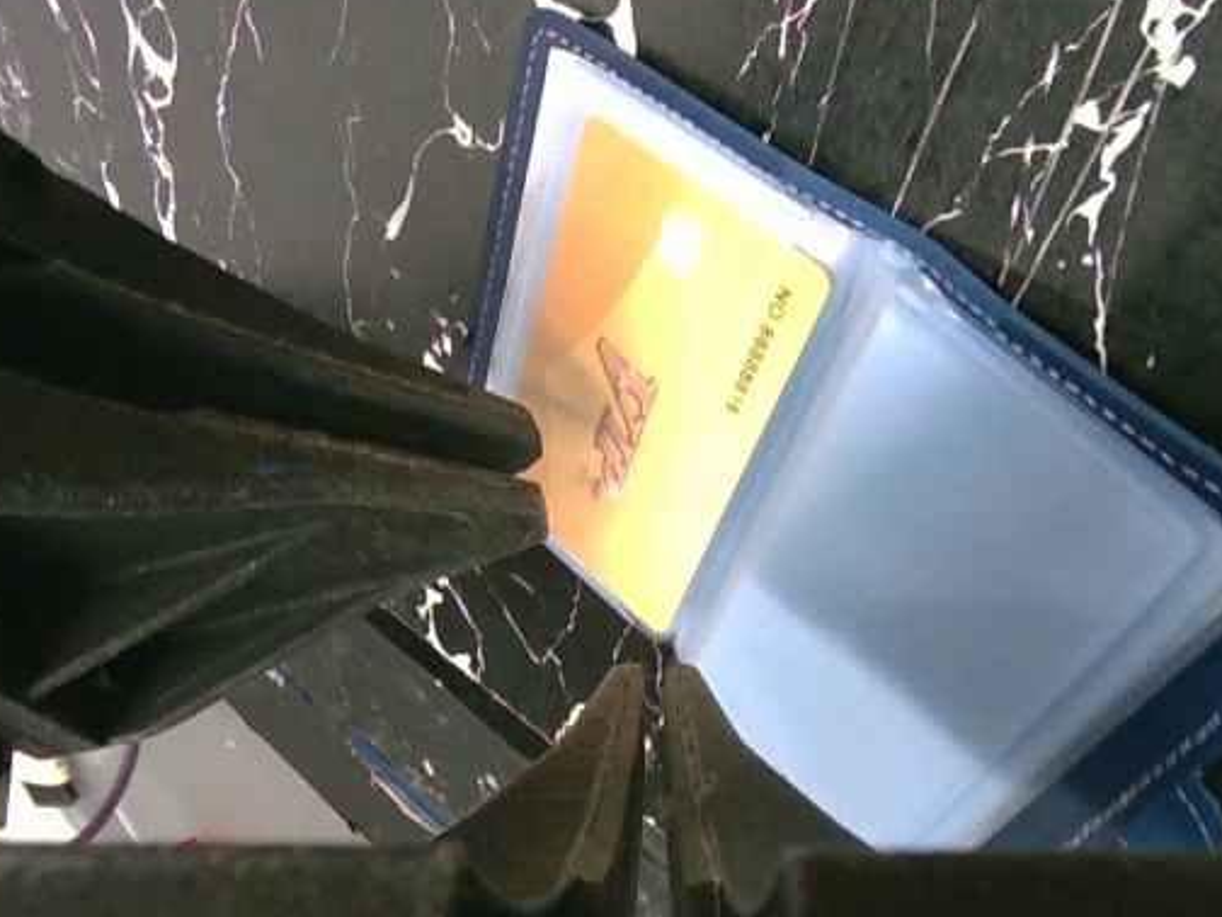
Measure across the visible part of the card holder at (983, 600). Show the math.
Physical size ≈ 15.9 cm
Opposite edges: (488, 242), (1204, 763)
Size in pixels = sqrt((1204 - 488)^2 + (763 - 242)^2) = 885 px
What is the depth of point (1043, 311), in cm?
13.5
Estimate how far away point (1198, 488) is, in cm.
12.3
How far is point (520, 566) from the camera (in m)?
0.241
